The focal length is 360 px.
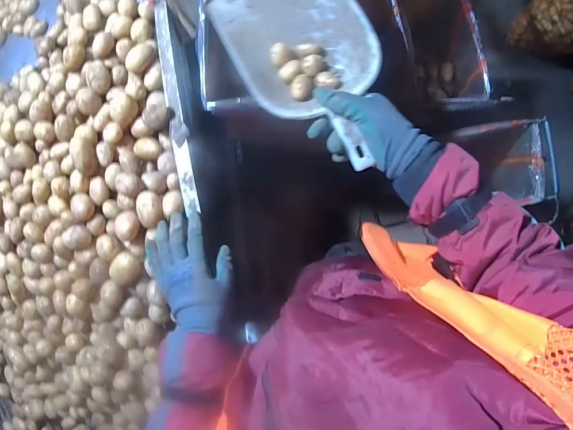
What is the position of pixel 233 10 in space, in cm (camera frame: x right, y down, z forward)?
(-7.9, -30.7, 46.6)

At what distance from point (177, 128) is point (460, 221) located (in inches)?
16.80

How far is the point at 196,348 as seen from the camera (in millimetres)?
423

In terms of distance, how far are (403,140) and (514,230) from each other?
159mm

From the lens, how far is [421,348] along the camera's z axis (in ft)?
0.675

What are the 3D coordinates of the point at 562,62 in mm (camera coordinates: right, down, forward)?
(1276, -655, 1134)

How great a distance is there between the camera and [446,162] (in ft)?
1.135

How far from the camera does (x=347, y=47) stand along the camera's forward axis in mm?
450

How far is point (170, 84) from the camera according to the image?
0.529 metres

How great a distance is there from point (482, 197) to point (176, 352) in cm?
41.1

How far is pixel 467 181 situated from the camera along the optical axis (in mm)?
345

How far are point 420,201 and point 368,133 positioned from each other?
0.322ft

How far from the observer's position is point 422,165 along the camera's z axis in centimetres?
37.3

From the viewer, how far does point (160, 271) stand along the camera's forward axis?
481mm

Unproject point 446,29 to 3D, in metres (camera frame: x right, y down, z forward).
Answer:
(0.468, -0.521, 0.840)

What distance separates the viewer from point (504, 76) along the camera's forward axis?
1195 mm
